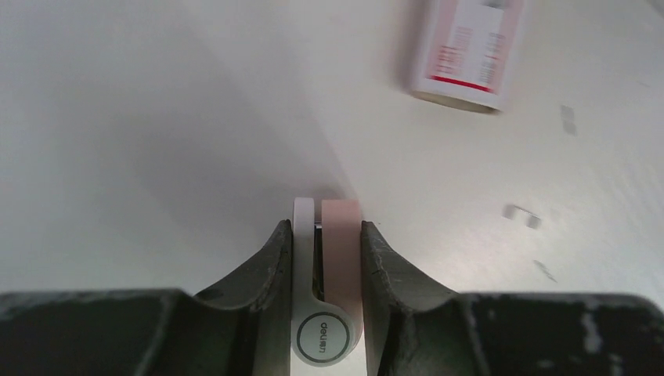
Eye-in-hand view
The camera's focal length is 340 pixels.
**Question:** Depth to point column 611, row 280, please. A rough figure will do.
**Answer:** Approx. 16 cm

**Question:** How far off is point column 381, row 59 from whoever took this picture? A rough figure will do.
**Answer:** Approx. 15 cm

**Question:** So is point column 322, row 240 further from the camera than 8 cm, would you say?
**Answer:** Yes

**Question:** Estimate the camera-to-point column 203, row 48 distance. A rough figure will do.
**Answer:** Approx. 15 cm

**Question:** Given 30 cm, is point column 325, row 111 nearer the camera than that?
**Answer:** Yes

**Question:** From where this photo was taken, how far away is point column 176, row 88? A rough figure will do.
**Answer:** Approx. 15 cm

